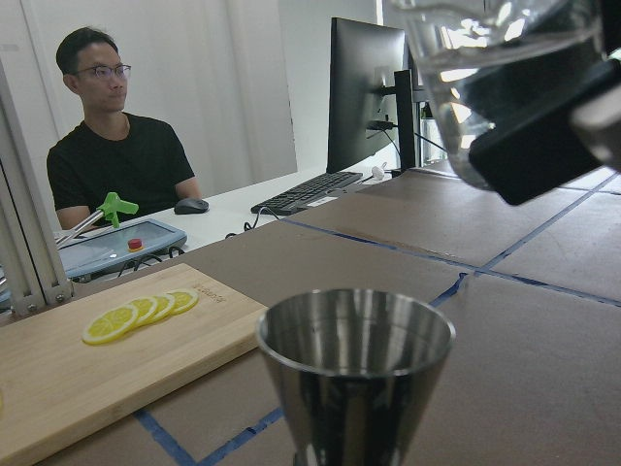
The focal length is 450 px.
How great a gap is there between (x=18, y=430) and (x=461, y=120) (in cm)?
38.5

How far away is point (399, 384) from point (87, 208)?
1.60 meters

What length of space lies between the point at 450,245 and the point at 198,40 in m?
2.53

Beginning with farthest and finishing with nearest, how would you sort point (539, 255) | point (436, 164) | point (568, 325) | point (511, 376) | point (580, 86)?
point (436, 164)
point (539, 255)
point (568, 325)
point (511, 376)
point (580, 86)

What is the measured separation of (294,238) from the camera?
0.73 m

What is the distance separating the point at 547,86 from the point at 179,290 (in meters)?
0.49

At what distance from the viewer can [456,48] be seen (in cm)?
10.9

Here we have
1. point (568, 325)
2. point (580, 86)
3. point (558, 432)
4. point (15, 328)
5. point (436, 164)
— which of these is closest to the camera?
point (580, 86)

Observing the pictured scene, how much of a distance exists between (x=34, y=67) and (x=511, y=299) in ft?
7.95

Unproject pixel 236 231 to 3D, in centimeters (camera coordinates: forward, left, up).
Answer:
(113.3, 18.8, 1.0)

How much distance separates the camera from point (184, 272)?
23.66 inches

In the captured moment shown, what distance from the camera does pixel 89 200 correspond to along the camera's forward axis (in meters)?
1.50

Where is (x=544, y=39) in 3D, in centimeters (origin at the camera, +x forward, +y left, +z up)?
(10.3, -5.4, 4.5)

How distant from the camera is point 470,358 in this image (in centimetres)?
39.3

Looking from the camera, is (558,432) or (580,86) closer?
(580,86)

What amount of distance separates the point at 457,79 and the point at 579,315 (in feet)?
1.35

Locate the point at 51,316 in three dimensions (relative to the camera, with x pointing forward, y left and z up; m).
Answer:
(0.518, 0.298, -0.093)

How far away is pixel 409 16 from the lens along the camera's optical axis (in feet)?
0.37

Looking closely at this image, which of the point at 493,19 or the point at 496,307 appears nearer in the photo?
the point at 493,19

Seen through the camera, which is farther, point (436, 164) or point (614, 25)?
point (436, 164)

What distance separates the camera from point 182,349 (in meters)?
0.42

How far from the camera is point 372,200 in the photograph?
89.7 centimetres

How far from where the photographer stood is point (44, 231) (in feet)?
1.81
